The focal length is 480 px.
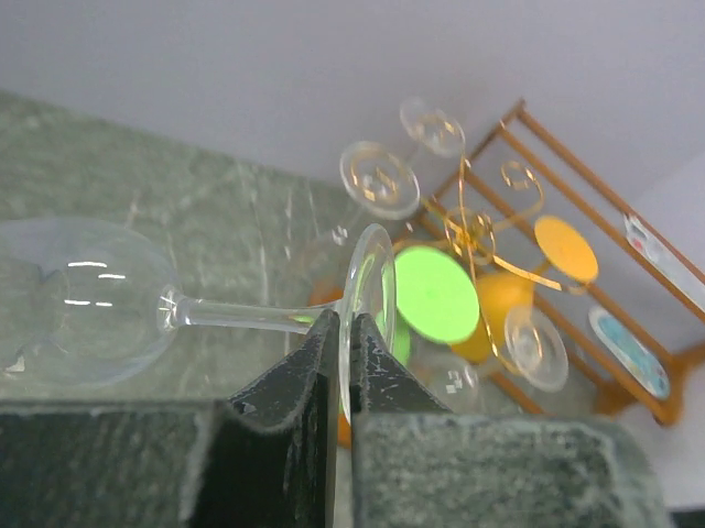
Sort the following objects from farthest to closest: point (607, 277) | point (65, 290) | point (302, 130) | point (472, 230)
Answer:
point (607, 277) > point (302, 130) > point (65, 290) > point (472, 230)

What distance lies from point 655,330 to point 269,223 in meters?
0.705

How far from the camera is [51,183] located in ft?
2.049

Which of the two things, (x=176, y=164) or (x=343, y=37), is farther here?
(x=176, y=164)

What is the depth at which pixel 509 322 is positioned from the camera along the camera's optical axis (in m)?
0.364

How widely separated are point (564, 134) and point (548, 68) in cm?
14.1

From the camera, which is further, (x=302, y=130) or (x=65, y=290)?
(x=302, y=130)

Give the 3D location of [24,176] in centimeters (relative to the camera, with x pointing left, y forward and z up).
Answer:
(41.5, 61.4, 11.1)

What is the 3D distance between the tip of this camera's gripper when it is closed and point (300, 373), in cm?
5.5

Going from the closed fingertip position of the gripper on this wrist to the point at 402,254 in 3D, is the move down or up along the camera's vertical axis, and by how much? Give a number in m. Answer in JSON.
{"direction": "up", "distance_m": 0.025}

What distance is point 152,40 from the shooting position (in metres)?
0.634

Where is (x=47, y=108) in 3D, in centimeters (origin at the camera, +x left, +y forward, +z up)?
(42.9, 68.3, 22.0)

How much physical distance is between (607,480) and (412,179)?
36.7 cm

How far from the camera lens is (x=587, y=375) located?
2.858ft

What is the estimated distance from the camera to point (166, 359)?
0.570 metres

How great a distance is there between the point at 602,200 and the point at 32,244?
74.5 cm

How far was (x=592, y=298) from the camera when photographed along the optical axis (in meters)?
0.763

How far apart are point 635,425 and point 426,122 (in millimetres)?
728

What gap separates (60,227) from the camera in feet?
1.959

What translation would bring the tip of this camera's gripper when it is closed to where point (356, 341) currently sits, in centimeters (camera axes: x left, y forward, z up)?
(-0.1, -3.2, -0.1)

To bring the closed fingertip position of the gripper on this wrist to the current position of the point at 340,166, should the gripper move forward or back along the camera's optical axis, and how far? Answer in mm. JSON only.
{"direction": "forward", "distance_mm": 216}

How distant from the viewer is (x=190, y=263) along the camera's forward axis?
650mm

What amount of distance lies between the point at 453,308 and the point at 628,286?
2.401ft

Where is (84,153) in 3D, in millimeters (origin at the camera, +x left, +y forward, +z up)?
(370, 669, 153)

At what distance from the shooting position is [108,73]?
26.22 inches

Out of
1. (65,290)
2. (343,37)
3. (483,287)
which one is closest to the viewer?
(483,287)
